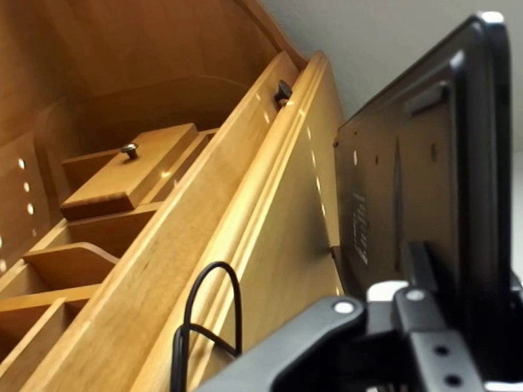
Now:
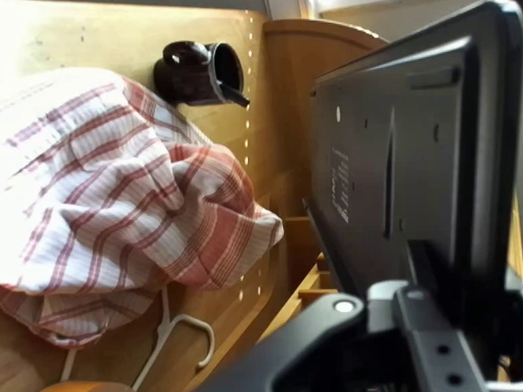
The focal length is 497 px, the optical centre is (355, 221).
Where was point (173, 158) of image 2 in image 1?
out of view
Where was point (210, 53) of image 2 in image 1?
out of view
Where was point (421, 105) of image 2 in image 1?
moved
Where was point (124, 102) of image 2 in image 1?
out of view
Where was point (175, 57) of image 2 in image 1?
out of view
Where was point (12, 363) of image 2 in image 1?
out of view
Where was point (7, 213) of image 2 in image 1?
out of view
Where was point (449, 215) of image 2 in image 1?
moved
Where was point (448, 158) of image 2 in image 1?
moved
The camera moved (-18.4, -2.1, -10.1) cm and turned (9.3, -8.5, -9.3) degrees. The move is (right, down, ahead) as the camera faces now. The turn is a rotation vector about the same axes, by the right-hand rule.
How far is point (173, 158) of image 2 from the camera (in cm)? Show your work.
In image 1: out of view, so can't triangulate
Estimated depth ≈ 52.9 cm
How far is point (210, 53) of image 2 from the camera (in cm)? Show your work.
In image 1: out of view, so can't triangulate
Estimated depth ≈ 57.7 cm
